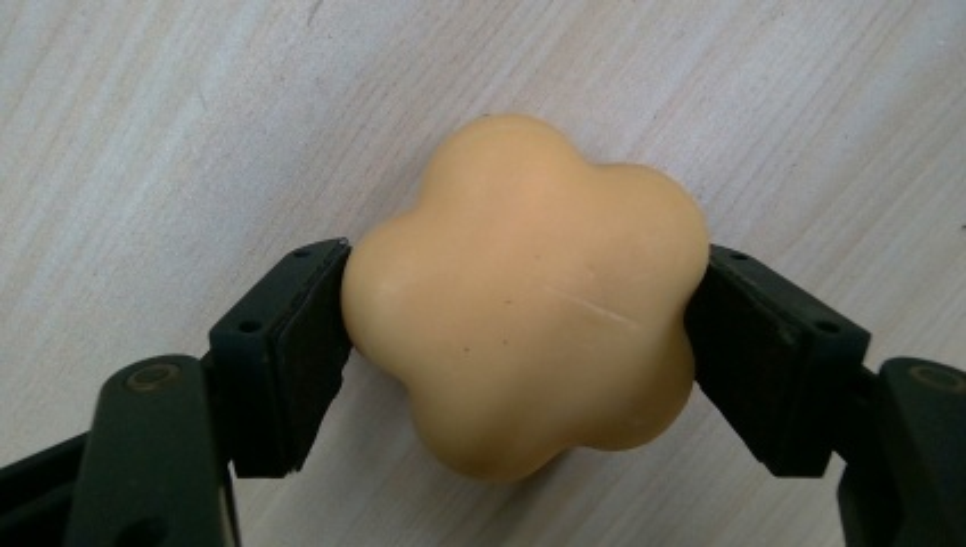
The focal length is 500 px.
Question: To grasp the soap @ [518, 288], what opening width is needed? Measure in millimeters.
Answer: Roughly 57mm.

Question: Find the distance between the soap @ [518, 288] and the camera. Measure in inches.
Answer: Its depth is about 3.0in.

